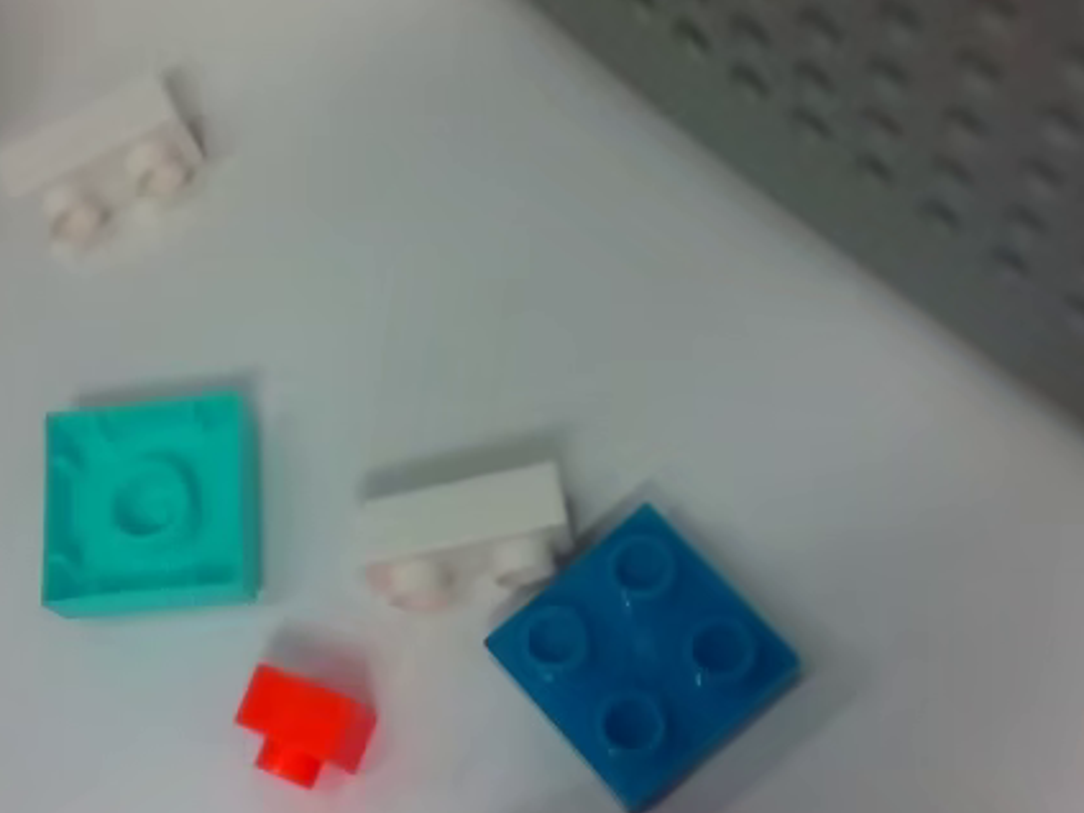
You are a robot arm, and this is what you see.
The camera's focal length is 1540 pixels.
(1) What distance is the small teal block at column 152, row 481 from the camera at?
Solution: It's about 243 millimetres away.
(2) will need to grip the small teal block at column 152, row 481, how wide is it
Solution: My estimate is 33 millimetres.
